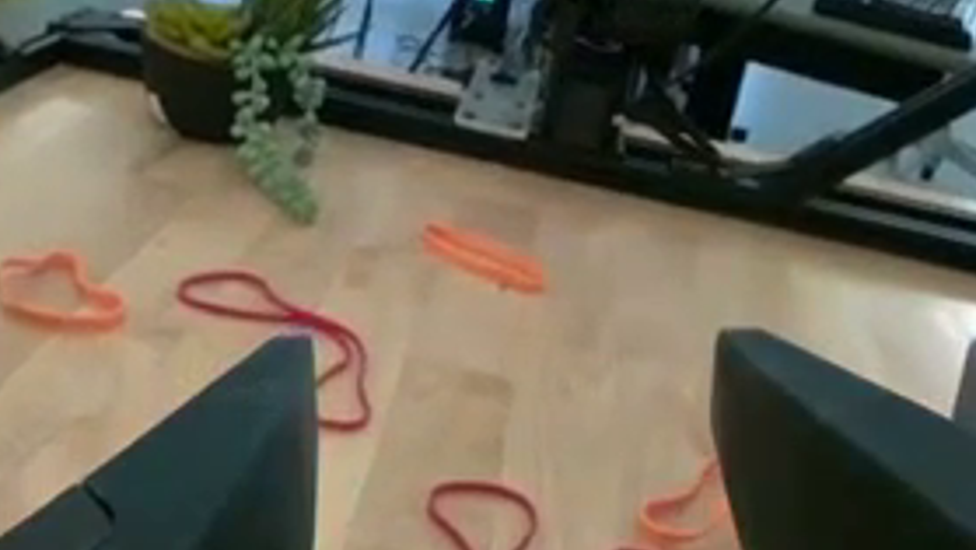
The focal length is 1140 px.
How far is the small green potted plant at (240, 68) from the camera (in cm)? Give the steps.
True span ~ 10.8 cm
Edge pixels: (143, 49), (322, 84)
Span in pixels = sqrt((322 - 143)**2 + (84 - 49)**2) = 182 px
Depth = focal length * true span / span in pixels = 1140 * 10.8 / 182 = 67.6 cm
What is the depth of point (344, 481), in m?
0.403
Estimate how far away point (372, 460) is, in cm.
41.7
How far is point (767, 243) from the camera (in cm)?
70.7
